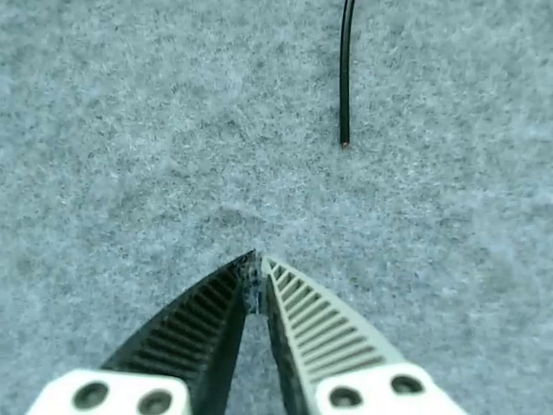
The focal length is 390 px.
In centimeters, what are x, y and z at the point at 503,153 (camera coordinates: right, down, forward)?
(7.5, -1.8, 13.0)

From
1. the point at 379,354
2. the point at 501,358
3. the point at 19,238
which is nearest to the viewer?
the point at 379,354

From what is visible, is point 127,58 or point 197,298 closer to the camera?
point 197,298

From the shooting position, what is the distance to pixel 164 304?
139 mm

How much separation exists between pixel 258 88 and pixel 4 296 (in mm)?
121

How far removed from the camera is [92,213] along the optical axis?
0.14 meters

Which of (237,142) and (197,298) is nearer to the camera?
(197,298)

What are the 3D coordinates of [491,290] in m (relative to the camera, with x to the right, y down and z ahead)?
(0.069, 0.027, 0.127)

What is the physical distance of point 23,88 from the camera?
0.493 ft

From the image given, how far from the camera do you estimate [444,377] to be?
0.13 metres

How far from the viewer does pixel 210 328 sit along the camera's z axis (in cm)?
9.5

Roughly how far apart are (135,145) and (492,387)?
14.7cm

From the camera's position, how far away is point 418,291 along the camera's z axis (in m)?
0.13

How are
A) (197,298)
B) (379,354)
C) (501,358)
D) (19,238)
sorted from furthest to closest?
(19,238), (501,358), (197,298), (379,354)

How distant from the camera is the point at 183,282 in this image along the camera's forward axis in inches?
5.45

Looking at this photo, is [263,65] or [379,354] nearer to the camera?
[379,354]

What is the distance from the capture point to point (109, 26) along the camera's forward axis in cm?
14.9

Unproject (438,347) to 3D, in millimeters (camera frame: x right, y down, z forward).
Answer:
(52, 46, 128)

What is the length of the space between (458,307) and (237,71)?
111 millimetres

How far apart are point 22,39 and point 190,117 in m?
0.08

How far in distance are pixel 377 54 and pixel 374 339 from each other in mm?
98

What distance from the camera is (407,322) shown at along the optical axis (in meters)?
0.13

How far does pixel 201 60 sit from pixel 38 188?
77 millimetres
